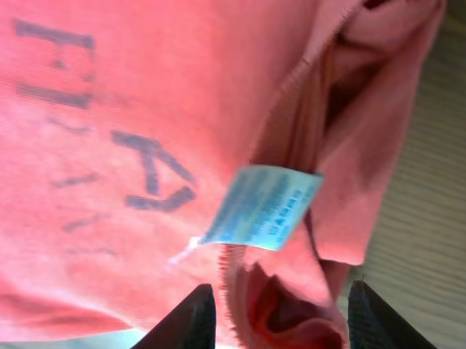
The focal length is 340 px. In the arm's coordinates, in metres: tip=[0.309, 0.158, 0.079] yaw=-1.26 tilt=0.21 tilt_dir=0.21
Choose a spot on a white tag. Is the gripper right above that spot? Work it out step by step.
White tag: at (267, 228)
Spot straight below the gripper: (277, 252)
Error right in the image ≈ -0.004 m
Error up in the image ≈ 0.016 m
Image right, in the arm's axes = (cos(yaw), sin(yaw)) = (cos(-1.26), sin(-1.26)) = (0.306, -0.952)
Image up, in the arm's axes = (-sin(yaw), cos(yaw)) = (0.952, 0.306)
Move = error right * image right + error up * image up = -0.004 * (0.306, -0.952) + 0.016 * (0.952, 0.306) = (0.014, 0.009) m
Goal = tip + move = (0.309, 0.158) + (0.014, 0.009) = (0.323, 0.167) m
Length of the move = sqrt(0.014^2 + 0.009^2) = 0.017 m
Lined up (within 0.02 m)? 0.017 < 0.02, so yes
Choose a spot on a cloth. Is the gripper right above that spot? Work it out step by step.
Cloth: at (121, 98)
Spot straight below the gripper: (277, 252)
Error right in the image ≈ -0.051 m
Error up in the image ≈ 0.058 m
Image right, in the arm's axes = (cos(yaw), sin(yaw)) = (cos(-1.26), sin(-1.26)) = (0.306, -0.952)
Image up, in the arm's axes = (-sin(yaw), cos(yaw)) = (0.952, 0.306)
Move = error right * image right + error up * image up = -0.051 * (0.306, -0.952) + 0.058 * (0.952, 0.306) = (0.040, 0.066) m
Goal = tip + move = (0.309, 0.158) + (0.040, 0.066) = (0.349, 0.224) m
Length of the move = sqrt(0.040^2 + 0.066^2) = 0.077 m
Lined up (within 0.02 m)? 0.077 >= 0.02, so no
